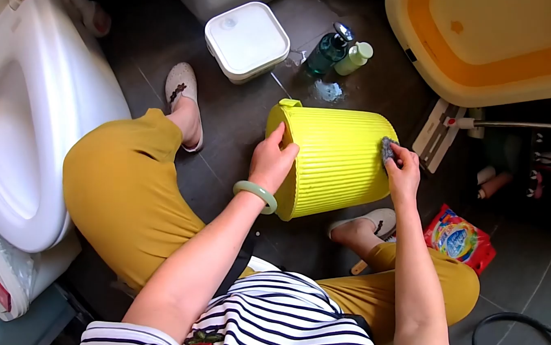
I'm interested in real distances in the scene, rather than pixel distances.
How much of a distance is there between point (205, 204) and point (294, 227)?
0.27 metres

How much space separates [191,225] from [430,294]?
15.07 inches

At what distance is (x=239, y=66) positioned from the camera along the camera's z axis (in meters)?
0.53

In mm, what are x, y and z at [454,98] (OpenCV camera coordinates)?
(618, -254, 675)

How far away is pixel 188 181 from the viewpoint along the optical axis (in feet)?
2.09

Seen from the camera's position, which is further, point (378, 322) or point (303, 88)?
point (303, 88)

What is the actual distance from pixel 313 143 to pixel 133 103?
532mm

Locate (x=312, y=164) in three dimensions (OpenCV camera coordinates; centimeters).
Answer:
(6.7, -1.4, 45.1)

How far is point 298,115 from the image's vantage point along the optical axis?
1.562 feet

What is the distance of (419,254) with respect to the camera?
0.35 metres

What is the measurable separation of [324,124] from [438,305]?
38.8cm

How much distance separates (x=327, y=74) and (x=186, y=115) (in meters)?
0.42

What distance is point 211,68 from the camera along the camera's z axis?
2.013ft

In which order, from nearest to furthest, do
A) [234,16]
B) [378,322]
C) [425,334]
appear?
[425,334]
[378,322]
[234,16]

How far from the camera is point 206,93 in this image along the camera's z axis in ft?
2.08

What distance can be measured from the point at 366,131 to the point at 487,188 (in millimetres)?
797

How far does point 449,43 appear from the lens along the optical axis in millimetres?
645

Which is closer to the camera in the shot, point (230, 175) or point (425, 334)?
point (425, 334)

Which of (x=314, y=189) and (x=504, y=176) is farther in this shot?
(x=504, y=176)

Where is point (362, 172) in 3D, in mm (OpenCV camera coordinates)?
(176, 1, 487)

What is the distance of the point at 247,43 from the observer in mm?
526

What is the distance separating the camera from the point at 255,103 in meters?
0.67

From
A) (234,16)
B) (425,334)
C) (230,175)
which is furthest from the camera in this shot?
(230,175)
